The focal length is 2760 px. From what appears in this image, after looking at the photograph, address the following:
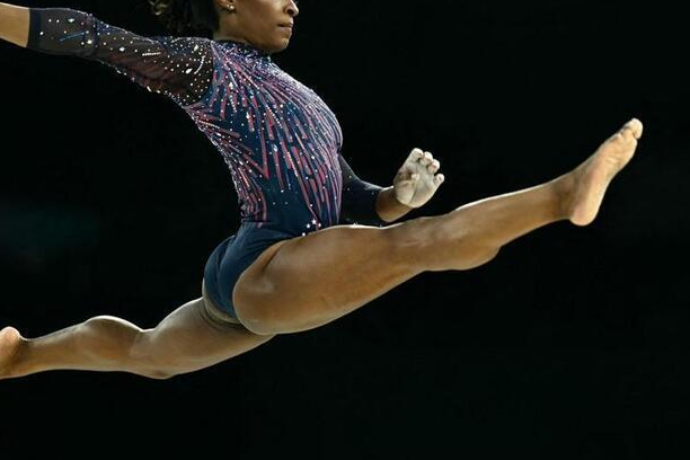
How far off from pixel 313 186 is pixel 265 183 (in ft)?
0.41

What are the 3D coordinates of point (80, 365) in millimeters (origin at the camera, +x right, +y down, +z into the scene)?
(-681, 350, 7113)

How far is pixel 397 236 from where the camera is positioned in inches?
221

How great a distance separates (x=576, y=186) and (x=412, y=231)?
51 cm

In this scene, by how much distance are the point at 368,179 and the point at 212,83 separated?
419cm

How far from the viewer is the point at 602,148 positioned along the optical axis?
5195mm

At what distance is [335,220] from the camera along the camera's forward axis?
21.6 ft

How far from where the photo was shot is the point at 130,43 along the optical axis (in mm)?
6079

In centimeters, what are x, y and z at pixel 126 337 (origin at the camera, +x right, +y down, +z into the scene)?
(-55, 27, 692)

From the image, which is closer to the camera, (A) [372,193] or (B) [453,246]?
(B) [453,246]

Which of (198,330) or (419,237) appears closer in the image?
(419,237)

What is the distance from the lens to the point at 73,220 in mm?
11098

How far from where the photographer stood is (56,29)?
5959mm

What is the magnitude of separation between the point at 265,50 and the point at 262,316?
0.94 metres

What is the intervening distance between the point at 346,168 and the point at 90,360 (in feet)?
2.67

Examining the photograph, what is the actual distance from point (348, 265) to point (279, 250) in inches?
15.6

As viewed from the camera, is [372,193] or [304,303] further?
[372,193]

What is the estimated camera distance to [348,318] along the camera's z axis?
10.5 metres

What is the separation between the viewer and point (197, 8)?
6.97m

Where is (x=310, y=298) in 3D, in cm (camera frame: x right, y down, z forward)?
(-7, 14, 586)

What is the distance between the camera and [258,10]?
669 cm
